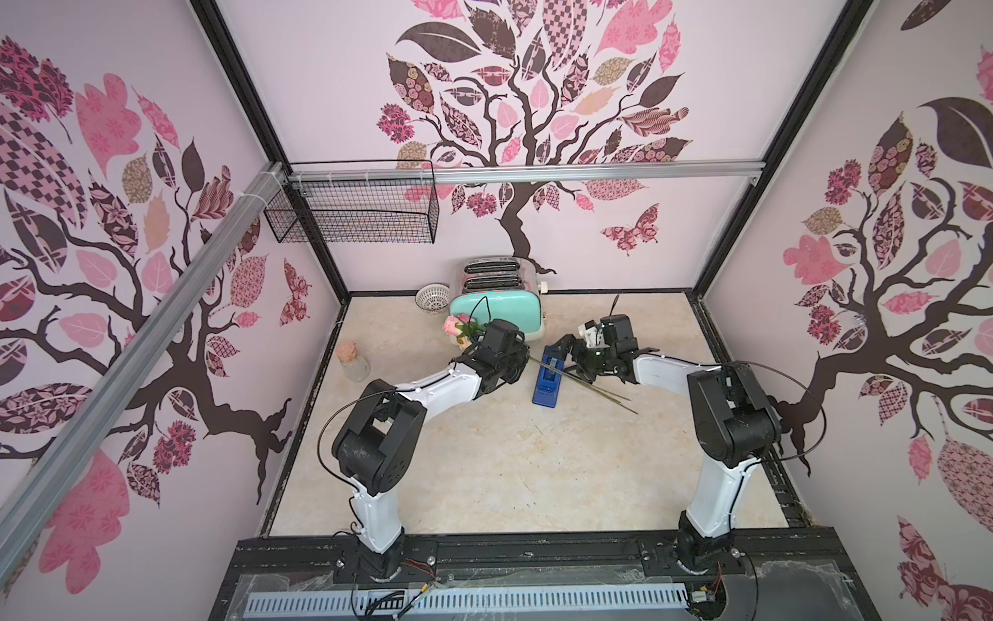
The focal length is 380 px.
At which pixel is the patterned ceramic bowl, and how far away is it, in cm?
(432, 296), 119.2 cm
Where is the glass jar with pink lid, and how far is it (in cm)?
(356, 366), 98.5 cm
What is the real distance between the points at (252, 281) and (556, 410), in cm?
77.5
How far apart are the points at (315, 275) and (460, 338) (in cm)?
52.4
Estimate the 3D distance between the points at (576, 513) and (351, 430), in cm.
54.5
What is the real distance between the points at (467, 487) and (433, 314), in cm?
51.3
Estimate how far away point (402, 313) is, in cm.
119.0
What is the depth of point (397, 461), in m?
0.502
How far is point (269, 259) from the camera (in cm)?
88.7
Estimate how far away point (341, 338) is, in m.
1.126
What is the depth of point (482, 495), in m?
0.839
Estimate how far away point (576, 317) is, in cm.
116.6
